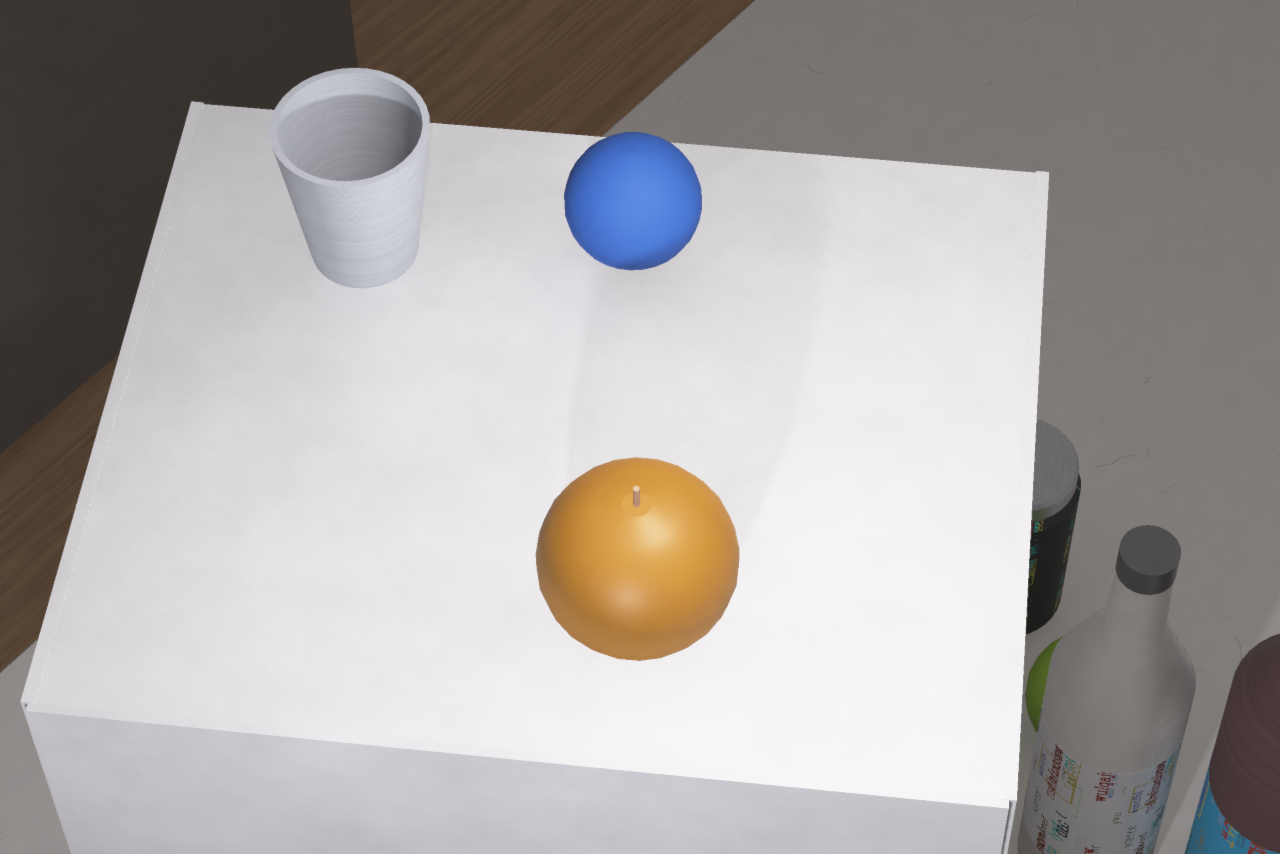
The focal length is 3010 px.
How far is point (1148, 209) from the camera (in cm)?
200.1
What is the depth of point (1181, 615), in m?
1.807
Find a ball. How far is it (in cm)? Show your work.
Position in the image: (633, 201)
Edges: (564, 201), (701, 201)
Span in the image = 701 − 564 = 137 px
True span ≈ 5.7 cm
Depth = focal length × true span / span in the image = 3010 × 5.7 / 137 = 125.2 cm
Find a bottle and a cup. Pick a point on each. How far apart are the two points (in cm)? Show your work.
Bottle: at (1112, 715), depth ≈ 153.6 cm
Cup: at (353, 146), depth ≈ 126.5 cm
Gap across the image ≈ 44.9 cm
Depth gap = 153.6 − 126.5 = 27.1 cm
Straight-line distance = √(gap across the image² + depth gap²) = √(44.9² + 27.1²) = 52.4 cm
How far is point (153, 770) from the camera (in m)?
1.169
